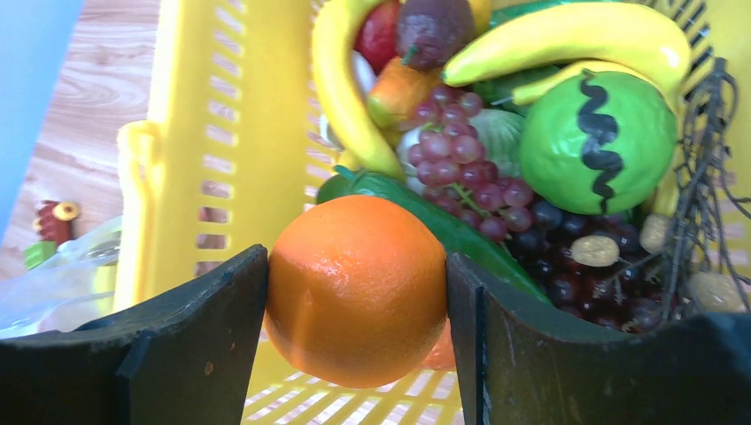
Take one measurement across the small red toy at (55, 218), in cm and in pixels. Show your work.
Real size ≈ 5.9 cm
Edge pixels: (49, 240), (61, 201)
Size in pixels = √((61 - 49)² + (240 - 201)²) = 41 px
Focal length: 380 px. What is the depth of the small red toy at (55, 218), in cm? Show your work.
Depth = focal length · real size / size in pixels = 380 · 5.9 / 41 = 54.7 cm
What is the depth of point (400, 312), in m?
0.125
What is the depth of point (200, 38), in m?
0.220
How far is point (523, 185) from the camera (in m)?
0.252
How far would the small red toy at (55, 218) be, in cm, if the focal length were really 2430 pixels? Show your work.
Depth = focal length · real size / size in pixels = 2430 · 5.9 / 41 = 349.7 cm
